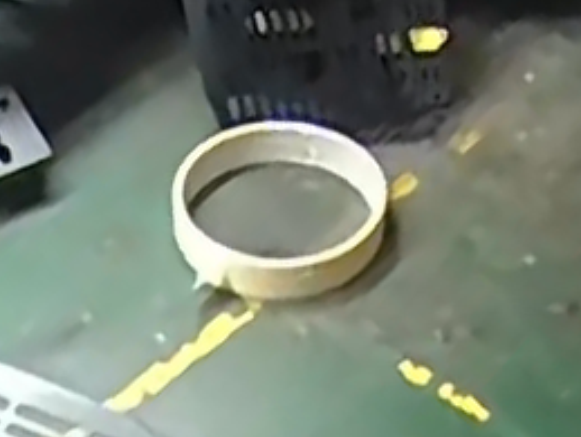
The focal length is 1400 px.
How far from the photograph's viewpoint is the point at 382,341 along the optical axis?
51.3cm

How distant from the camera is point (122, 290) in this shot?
534mm

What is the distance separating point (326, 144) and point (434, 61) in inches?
2.68

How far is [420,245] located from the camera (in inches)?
21.61

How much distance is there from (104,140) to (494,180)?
165mm

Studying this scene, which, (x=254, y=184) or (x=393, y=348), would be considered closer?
(x=393, y=348)

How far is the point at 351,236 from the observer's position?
21.79 inches

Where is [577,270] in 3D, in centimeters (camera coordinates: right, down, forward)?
(11.0, 1.9, 54.7)

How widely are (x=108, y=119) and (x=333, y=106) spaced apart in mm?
97

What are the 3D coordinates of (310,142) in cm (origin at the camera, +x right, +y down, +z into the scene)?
(0.8, -3.2, 57.9)

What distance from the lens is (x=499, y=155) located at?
592 mm

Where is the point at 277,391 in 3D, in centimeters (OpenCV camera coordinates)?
(-0.5, 6.1, 50.0)

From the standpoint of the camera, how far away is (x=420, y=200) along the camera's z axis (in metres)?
0.573

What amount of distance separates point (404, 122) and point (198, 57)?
3.70 inches

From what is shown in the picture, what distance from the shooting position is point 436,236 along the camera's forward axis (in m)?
0.553

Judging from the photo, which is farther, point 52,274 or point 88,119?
point 88,119

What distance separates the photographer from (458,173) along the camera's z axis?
23.01 inches

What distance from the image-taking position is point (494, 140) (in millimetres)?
604

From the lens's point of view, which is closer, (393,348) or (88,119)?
(393,348)

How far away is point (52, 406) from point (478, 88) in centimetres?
26.8

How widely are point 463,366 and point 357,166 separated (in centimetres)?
10.3
